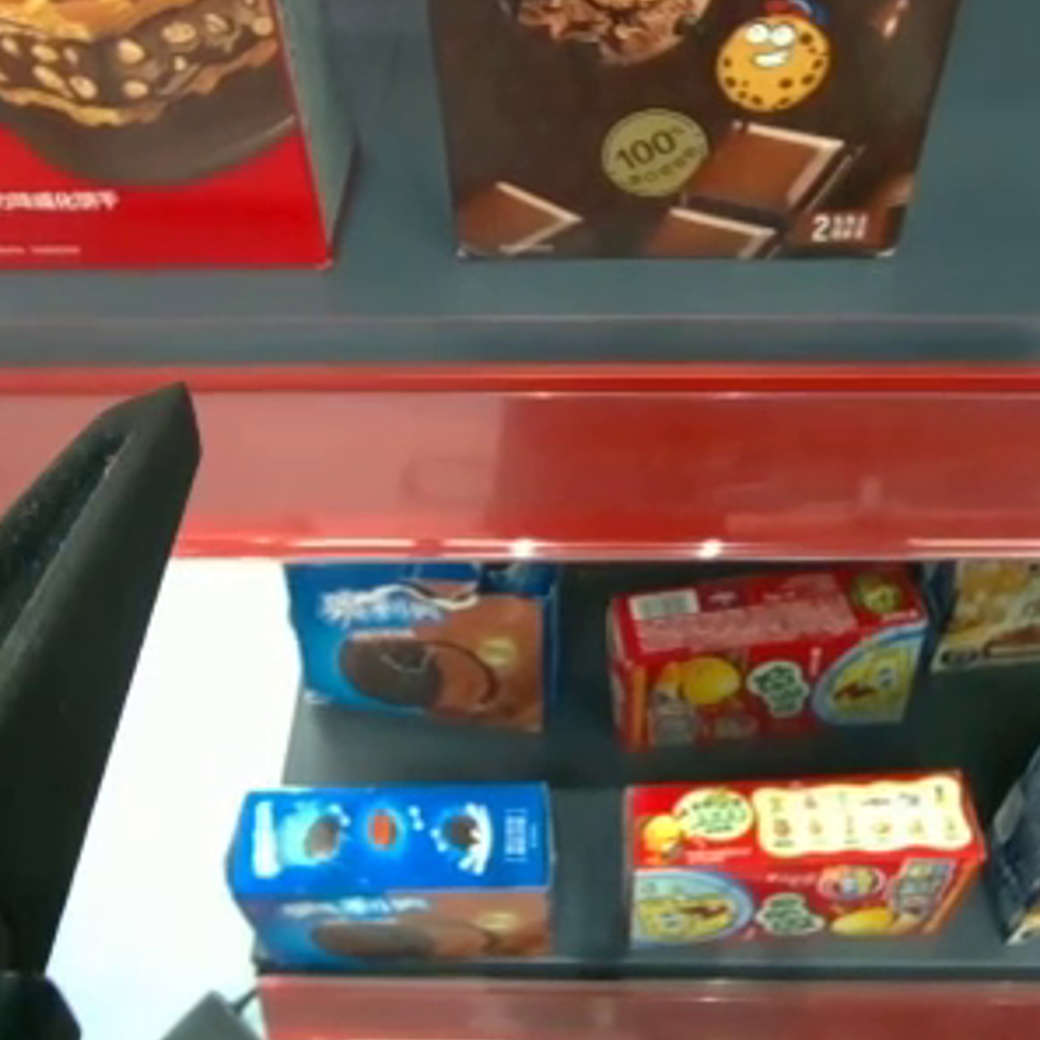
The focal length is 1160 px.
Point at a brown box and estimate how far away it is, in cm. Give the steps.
Location: (695, 1)
Opposite edges: (439, 57), (943, 57)
Size in the image = 943 - 439 = 504 px
Physical size ≈ 9.0 cm
Depth = focal length × physical size / size in the image = 1160 × 9.0 / 504 = 20.7 cm
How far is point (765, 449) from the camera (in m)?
0.231
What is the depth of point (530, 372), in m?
0.225
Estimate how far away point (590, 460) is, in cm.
23.3
